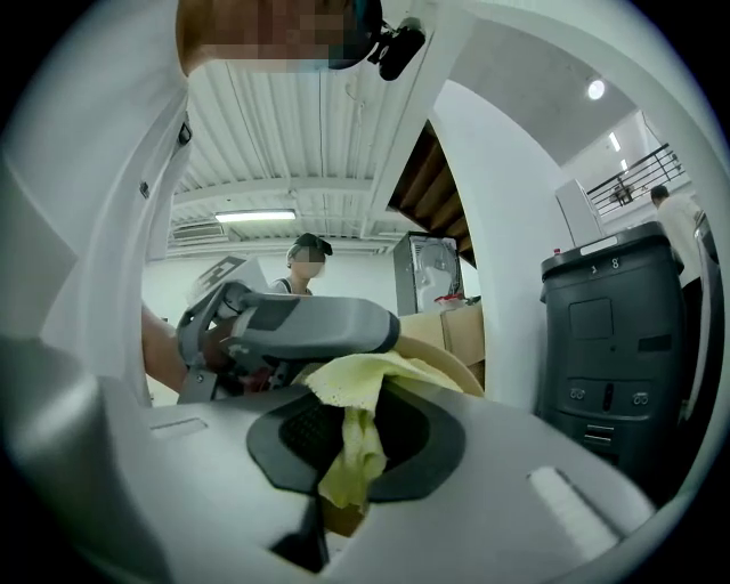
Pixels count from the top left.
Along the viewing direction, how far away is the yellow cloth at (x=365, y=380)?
The yellow cloth at (x=365, y=380) sits about 0.083 m away.
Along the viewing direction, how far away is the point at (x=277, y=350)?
The point at (x=277, y=350) sits about 0.084 m away.
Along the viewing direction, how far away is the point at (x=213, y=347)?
The point at (x=213, y=347) sits about 0.100 m away.
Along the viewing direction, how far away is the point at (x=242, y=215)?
The point at (x=242, y=215) sits about 2.277 m away.
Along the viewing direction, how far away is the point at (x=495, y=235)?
The point at (x=495, y=235) sits about 0.677 m away.
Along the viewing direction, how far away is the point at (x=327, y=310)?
The point at (x=327, y=310) sits about 0.086 m away.
